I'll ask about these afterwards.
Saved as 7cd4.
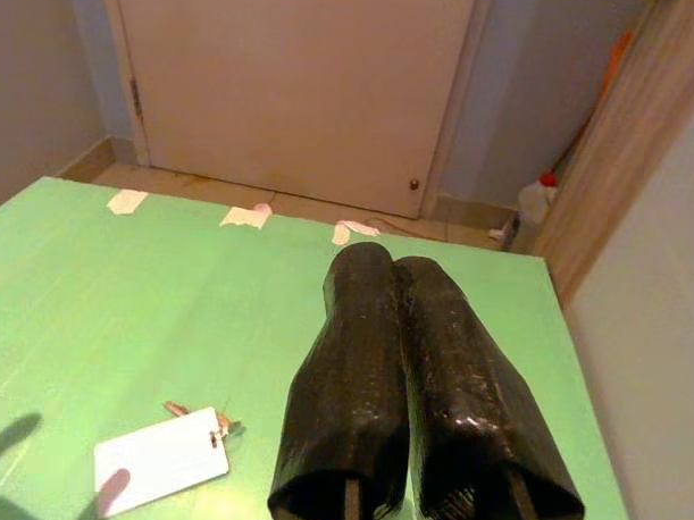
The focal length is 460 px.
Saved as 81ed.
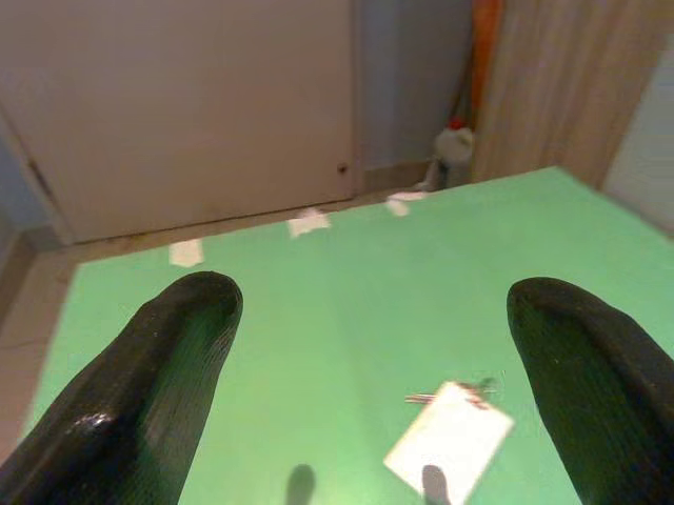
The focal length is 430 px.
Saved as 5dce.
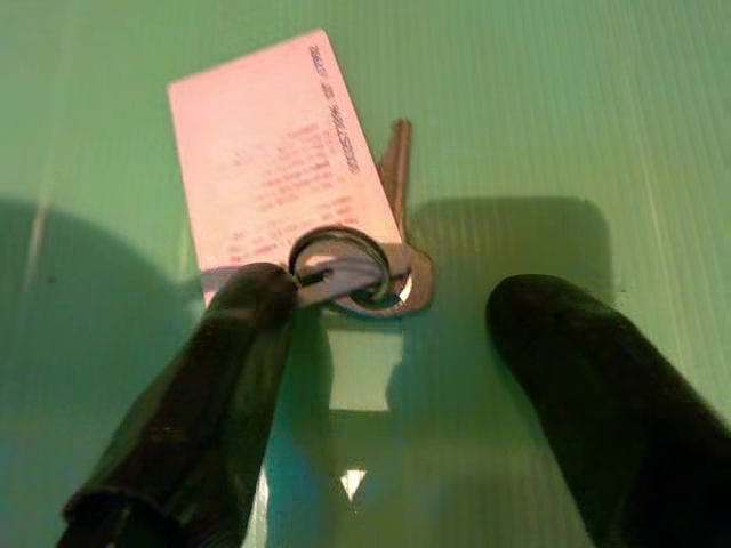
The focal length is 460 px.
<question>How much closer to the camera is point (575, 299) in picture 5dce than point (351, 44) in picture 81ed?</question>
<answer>98.9cm</answer>
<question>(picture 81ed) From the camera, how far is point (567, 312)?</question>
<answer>Approximately 8.1cm</answer>
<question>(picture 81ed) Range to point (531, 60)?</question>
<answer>Approximately 80.1cm</answer>
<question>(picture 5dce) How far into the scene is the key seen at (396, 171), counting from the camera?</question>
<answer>Approximately 11.7cm</answer>
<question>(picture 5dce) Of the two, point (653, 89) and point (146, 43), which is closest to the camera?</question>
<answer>Point (653, 89)</answer>
